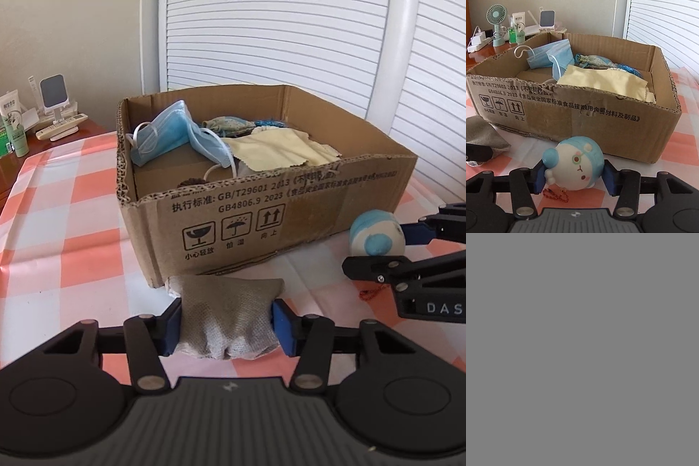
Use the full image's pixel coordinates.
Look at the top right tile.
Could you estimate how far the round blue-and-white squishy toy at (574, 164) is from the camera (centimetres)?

The depth is 12.3 cm.

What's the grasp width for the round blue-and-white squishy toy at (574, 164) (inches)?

Looks like 1.8 in.

